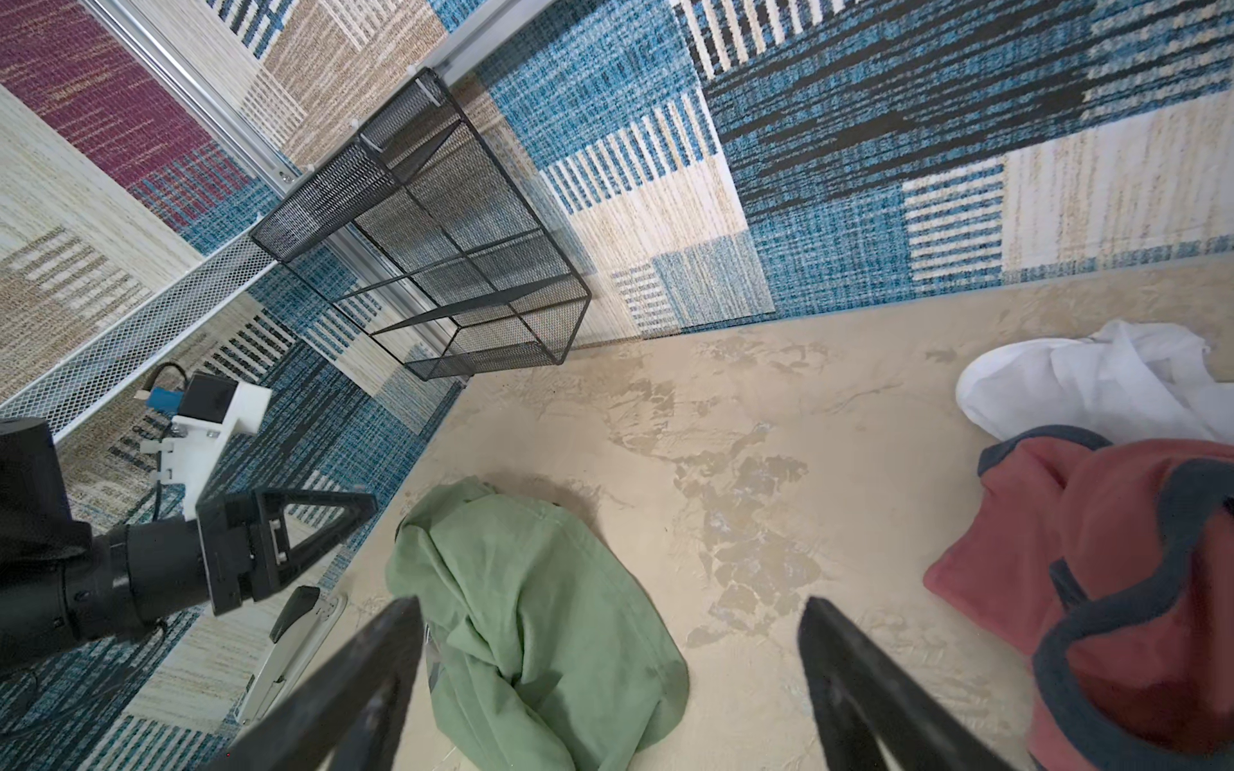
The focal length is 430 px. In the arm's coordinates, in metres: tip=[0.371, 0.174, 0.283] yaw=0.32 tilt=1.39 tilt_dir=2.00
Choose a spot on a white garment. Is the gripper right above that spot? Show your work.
White garment: pixel (1125, 383)
Where the gripper would land: below the picture
Error right in the picture ≈ 0.243 m
Error up in the picture ≈ 0.164 m
Picture right, in the arm's axes = (cos(yaw), sin(yaw)) = (cos(0.32), sin(0.32)) = (0.949, 0.315)
Picture up, in the arm's axes = (-sin(yaw), cos(yaw)) = (-0.315, 0.949)
Move = error right × picture right + error up × picture up = 0.243 × (0.949, 0.315) + 0.164 × (-0.315, 0.949) = (0.179, 0.232) m
Goal = tip + move = (0.371, 0.174) + (0.179, 0.232) = (0.550, 0.406) m
Distance to move = √(0.179² + 0.232²) = 0.293 m
Lined up (within 0.02 m)? 0.293 ≥ 0.02, so no
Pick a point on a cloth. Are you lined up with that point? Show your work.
Cloth: pixel (563, 686)
Where the gripper would land: below the picture
Error right in the picture ≈ -0.188 m
Error up in the picture ≈ 0.088 m
Picture right, in the arm's axes = (cos(yaw), sin(yaw)) = (cos(0.32), sin(0.32)) = (0.949, 0.315)
Picture up, in the arm's axes = (-sin(yaw), cos(yaw)) = (-0.315, 0.949)
Move = error right × picture right + error up × picture up = -0.188 × (0.949, 0.315) + 0.088 × (-0.315, 0.949) = (-0.206, 0.024) m
Goal = tip + move = (0.371, 0.174) + (-0.206, 0.024) = (0.165, 0.198) m
Distance to move = √((-0.206)² + 0.024²) = 0.207 m
Lined up (within 0.02 m)? 0.207 ≥ 0.02, so no
